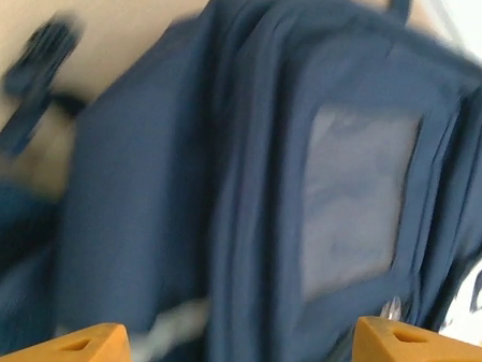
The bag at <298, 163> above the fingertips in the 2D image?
yes

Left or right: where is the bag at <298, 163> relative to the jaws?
right

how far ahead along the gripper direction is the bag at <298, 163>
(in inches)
about 3.3 inches

